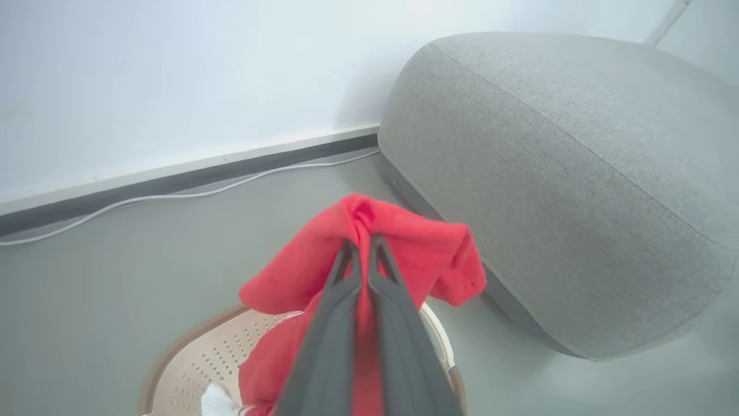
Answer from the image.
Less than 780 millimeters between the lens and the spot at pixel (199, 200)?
Yes
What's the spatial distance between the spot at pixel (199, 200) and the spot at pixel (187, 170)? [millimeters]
Around 64 millimeters, point to point.
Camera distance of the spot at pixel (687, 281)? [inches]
Approximately 10.9 inches.
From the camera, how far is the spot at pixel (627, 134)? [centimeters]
Roughly 32.8 centimeters from the viewpoint.
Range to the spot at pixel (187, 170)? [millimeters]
Around 557 millimeters.
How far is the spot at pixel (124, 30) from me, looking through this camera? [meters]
Estimated at 0.360 meters.
